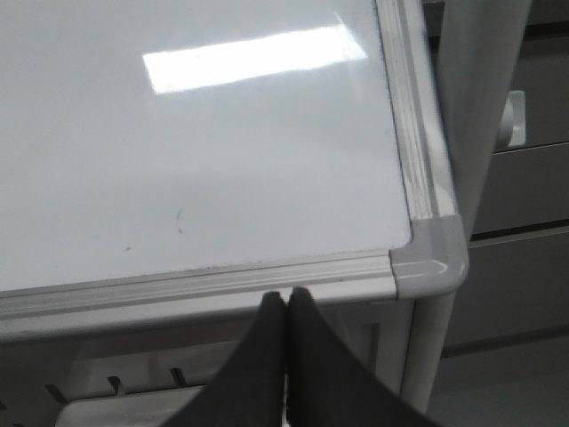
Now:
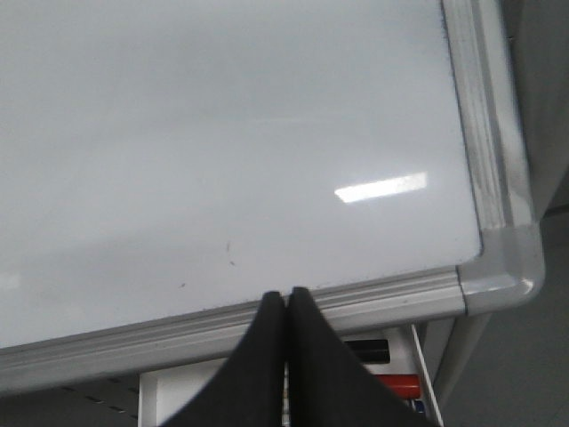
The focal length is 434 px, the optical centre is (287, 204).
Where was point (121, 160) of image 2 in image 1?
[91, 130]
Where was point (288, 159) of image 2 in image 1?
[244, 143]
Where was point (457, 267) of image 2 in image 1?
[389, 251]
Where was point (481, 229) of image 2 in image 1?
[411, 219]
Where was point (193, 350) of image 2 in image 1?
[125, 316]
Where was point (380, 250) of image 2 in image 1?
[319, 230]
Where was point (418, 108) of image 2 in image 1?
[359, 112]
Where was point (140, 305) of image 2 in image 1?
[80, 267]
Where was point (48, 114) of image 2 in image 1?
[34, 84]
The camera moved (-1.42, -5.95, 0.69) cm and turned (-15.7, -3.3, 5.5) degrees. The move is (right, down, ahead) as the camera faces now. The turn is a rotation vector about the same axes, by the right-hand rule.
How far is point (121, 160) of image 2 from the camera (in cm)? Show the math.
Match in image 1: (91, 130)
Lens distortion: small
Without the rotation = (91, 130) rotated by (15.7, 3.3, -5.5) degrees = (93, 22)
Disparity in y = 22 - 160 = -138 px
Pixels from centre = 22 - 204 = -182 px
Depth = (focal length * move down - pixels from centre * move ahead) / disparity = (434 * (-5.95) - (-182) * 0.69) / (-138) = (-2582.3 - (-125.58)) / (-138) = -2456.72 / (-138) = 17.8 cm
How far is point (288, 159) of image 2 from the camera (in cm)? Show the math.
Match in image 1: (244, 143)
Lens distortion: small
Without the rotation = (244, 143) rotated by (15.7, 3.3, -5.5) degrees = (255, 18)
Disparity in y = 18 - 159 = -141 px
Pixels from centre = 18 - 204 = -186 px
Depth = (focal length * move down - pixels from centre * move ahead) / disparity = (434 * (-5.95) - (-186) * 0.69) / (-141) = (-2582.3 - (-128.34)) / (-141) = -2453.96 / (-141) = 17.4 cm
